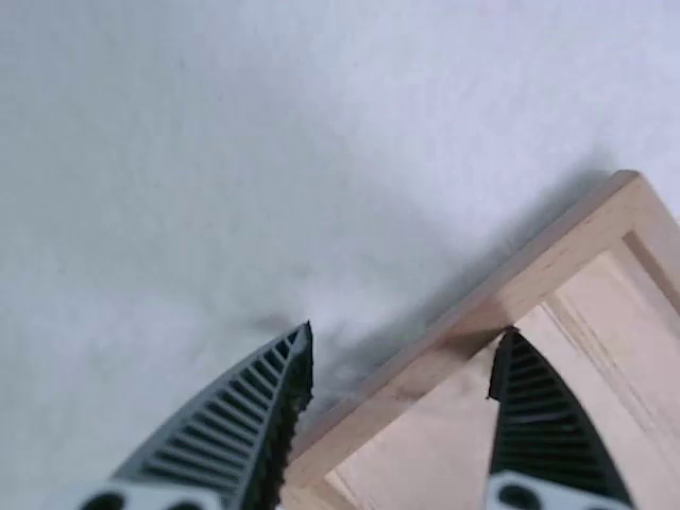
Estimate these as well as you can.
* **the tray seen at (574,248) z-depth:** 12.4 cm
* **the surface at (534,124) depth:** 12.4 cm
* **depth at the surface at (519,283):** 12.7 cm
* **distance camera to the surface at (403,188):** 12.7 cm
* **the surface at (29,193) range from camera:** 12.4 cm
